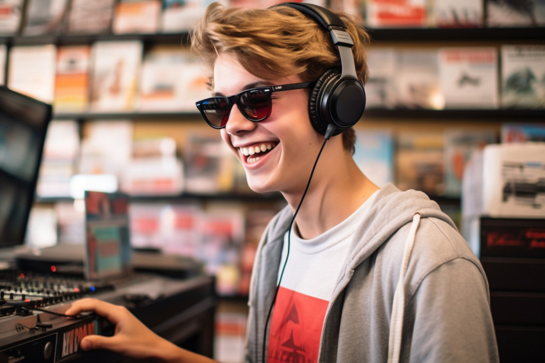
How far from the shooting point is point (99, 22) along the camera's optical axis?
247 cm

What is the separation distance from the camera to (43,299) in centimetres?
75

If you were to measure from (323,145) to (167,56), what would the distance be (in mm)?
1925

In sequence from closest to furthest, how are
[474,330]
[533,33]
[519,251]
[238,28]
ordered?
[474,330], [238,28], [519,251], [533,33]

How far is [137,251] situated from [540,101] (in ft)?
6.98

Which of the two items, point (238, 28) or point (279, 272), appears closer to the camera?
point (238, 28)

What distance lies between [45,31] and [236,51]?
7.31 ft

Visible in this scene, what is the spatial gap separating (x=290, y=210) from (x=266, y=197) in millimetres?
1174

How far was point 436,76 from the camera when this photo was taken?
87.1 inches

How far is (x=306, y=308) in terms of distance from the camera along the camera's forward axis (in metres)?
0.92

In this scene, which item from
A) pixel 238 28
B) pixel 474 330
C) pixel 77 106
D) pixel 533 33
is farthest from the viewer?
pixel 77 106

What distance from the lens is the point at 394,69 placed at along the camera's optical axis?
223 centimetres

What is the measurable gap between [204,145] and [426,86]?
1.32 metres

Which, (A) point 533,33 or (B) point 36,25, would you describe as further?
(B) point 36,25

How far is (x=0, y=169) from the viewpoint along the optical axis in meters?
1.03

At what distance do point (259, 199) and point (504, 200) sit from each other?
141cm

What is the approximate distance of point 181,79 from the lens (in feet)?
8.03

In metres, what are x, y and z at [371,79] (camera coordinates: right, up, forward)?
(0.55, 0.57, 2.22)

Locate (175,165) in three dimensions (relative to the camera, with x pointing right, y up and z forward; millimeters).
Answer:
(-586, 95, 2418)

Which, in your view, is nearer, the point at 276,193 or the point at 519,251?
the point at 519,251

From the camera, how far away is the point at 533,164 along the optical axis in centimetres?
110

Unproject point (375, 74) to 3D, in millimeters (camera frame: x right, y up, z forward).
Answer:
(571, 596, 2225)

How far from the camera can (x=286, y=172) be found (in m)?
0.88
